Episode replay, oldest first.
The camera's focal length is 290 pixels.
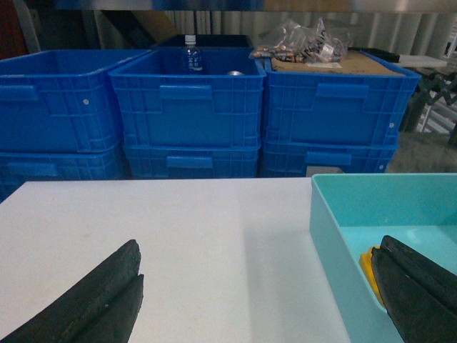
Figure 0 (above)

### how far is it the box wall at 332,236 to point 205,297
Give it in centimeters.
17.7

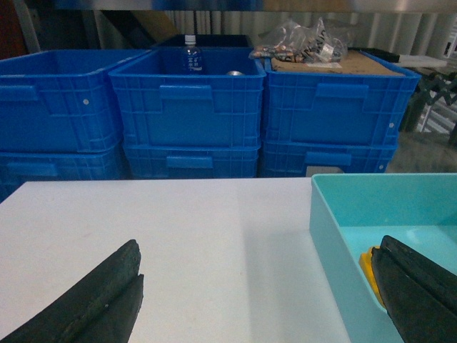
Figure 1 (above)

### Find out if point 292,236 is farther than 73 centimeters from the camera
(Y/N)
N.

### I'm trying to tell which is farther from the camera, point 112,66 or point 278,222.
point 112,66

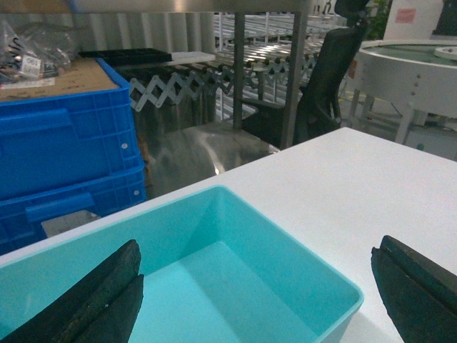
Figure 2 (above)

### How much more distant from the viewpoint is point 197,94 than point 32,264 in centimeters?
129.5

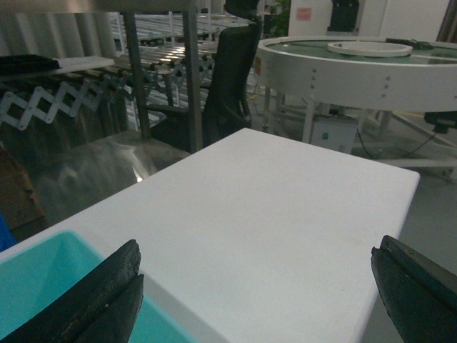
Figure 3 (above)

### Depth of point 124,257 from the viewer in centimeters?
8.9

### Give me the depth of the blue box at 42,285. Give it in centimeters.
32.8

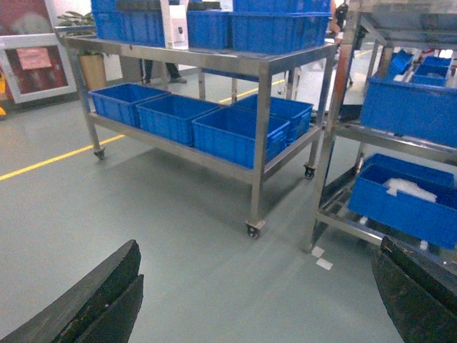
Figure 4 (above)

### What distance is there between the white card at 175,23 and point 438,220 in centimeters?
144.8

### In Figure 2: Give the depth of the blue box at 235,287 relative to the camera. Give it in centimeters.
38.3

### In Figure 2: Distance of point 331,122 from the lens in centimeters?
144.9

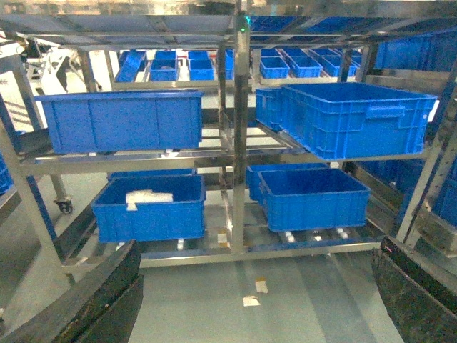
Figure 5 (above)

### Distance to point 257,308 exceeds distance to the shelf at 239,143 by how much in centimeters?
33.4

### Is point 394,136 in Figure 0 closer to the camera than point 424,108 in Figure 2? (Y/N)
Y.

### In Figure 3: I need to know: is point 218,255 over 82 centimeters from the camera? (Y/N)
N.

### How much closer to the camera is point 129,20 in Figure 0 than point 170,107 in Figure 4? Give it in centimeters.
72.7

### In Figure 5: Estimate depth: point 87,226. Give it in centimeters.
129.3

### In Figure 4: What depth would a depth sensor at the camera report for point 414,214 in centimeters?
117.4

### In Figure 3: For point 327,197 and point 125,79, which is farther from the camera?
point 125,79

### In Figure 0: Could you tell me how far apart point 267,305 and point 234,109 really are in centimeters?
38.9

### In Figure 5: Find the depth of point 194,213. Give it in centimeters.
112.7

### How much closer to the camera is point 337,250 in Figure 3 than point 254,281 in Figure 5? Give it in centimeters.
86.3

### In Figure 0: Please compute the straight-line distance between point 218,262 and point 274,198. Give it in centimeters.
19.1

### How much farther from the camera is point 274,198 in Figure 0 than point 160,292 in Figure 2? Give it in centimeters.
18.6

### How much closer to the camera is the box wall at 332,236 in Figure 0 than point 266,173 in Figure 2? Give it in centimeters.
32.0

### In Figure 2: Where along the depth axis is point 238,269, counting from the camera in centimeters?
40.7

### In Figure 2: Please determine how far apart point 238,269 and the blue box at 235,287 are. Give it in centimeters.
2.9

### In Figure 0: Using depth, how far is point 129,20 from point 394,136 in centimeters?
118.4

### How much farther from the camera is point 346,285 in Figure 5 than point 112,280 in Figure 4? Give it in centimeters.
123.1

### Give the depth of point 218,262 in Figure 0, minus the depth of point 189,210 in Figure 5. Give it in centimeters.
-69.6

